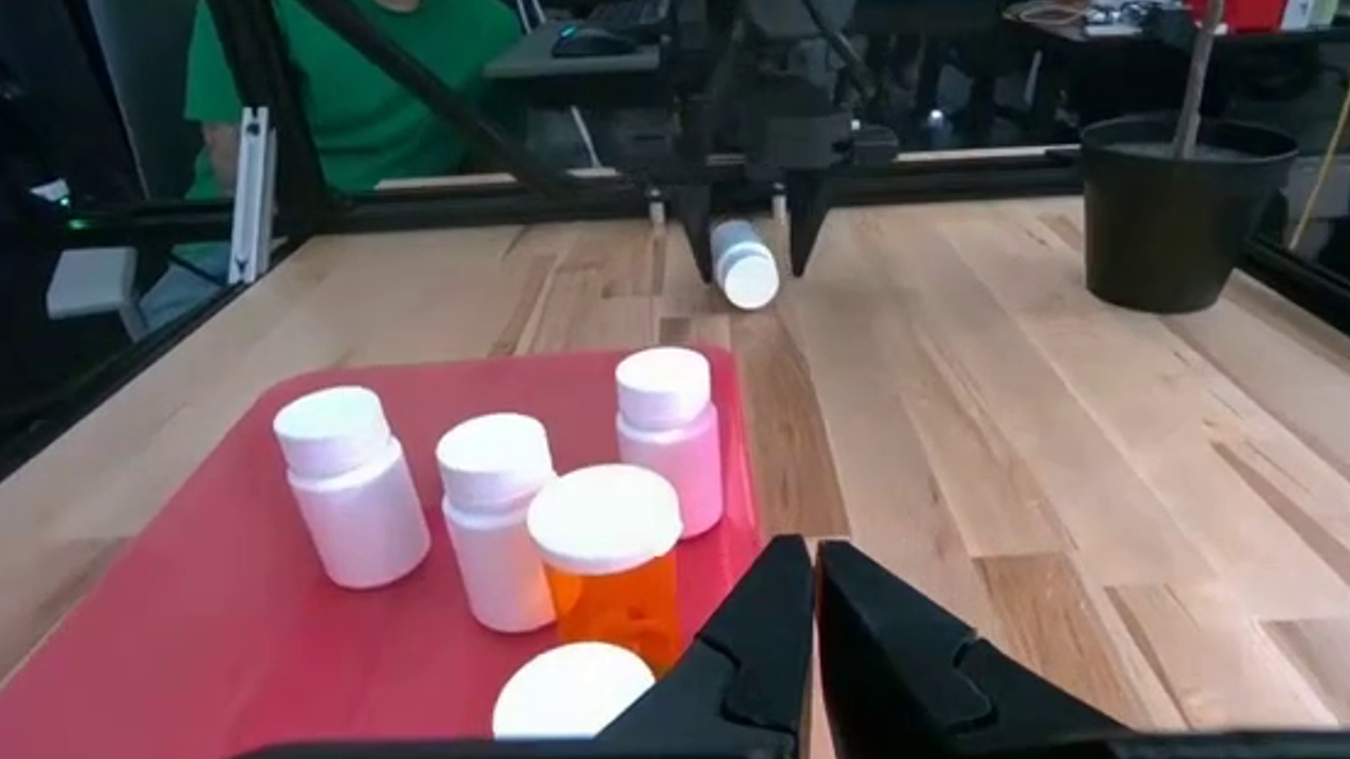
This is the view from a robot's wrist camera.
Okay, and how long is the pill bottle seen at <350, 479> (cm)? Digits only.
7.9
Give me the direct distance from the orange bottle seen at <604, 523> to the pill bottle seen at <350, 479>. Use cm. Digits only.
11.4
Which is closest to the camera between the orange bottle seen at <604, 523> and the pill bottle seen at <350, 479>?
orange bottle
